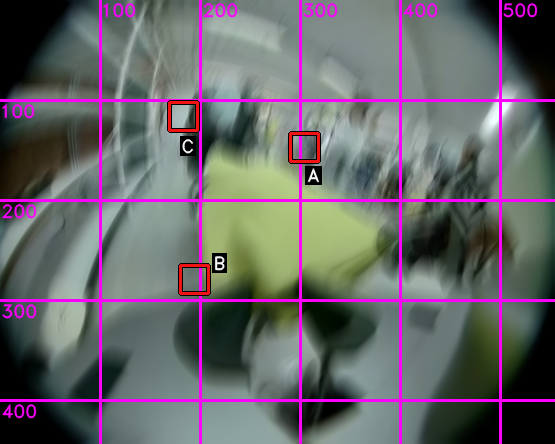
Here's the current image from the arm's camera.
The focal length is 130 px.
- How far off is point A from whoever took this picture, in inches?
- 41.1 in
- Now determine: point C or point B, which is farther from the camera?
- point C
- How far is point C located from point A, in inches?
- 201.5 in
